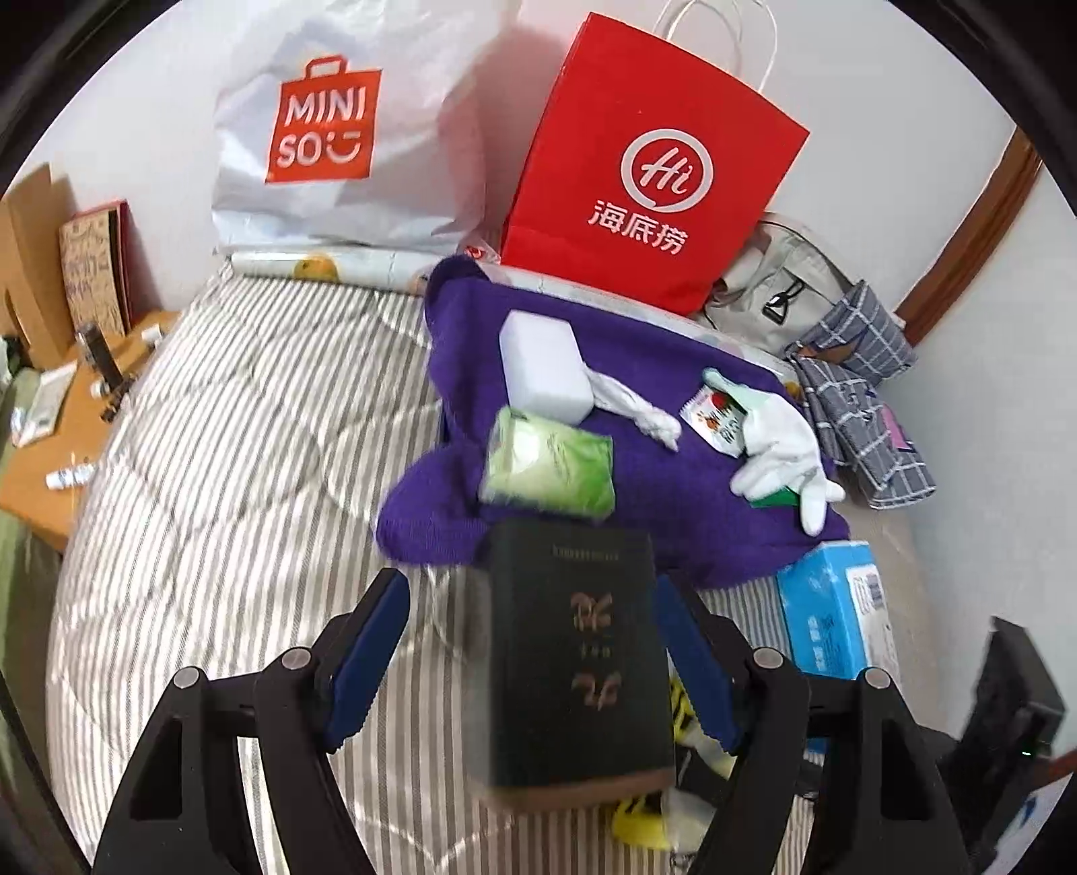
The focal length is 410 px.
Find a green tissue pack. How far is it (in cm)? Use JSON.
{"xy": [547, 466], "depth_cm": 22.7}
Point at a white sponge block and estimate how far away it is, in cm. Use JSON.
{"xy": [547, 381], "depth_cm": 25.9}
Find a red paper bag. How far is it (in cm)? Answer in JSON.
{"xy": [656, 162], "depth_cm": 27.2}
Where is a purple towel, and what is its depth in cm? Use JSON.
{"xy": [708, 533], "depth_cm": 27.8}
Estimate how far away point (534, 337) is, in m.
0.277
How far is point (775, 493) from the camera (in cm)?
30.7
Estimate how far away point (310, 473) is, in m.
0.215
